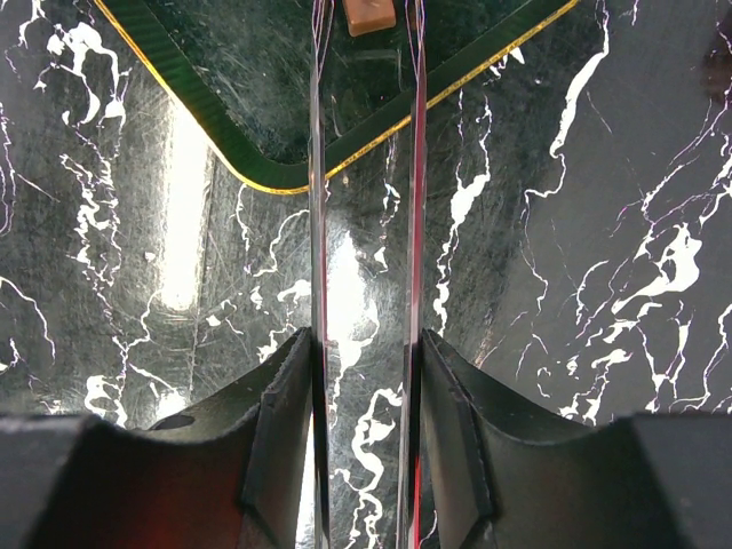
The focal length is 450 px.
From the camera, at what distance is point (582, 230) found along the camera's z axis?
0.235 metres

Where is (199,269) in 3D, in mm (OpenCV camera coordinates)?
(-93, -5, 243)

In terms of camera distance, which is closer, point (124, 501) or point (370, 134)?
point (124, 501)

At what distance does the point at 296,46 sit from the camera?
19.7 cm

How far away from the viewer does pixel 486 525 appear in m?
0.067

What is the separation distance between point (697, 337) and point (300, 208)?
24.2 centimetres

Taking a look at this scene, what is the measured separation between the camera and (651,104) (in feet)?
0.691

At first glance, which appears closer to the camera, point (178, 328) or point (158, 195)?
point (158, 195)

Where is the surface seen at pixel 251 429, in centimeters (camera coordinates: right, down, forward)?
(-1.9, 2.4, 7.2)

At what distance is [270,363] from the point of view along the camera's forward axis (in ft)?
0.362

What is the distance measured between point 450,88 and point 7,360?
0.293m

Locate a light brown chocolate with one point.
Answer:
(368, 14)

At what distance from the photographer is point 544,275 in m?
0.245

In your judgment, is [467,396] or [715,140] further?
[715,140]

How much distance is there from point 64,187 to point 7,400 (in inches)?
5.98

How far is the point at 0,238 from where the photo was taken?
235 mm

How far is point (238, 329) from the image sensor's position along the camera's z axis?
0.845ft

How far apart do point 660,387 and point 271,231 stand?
0.830 ft
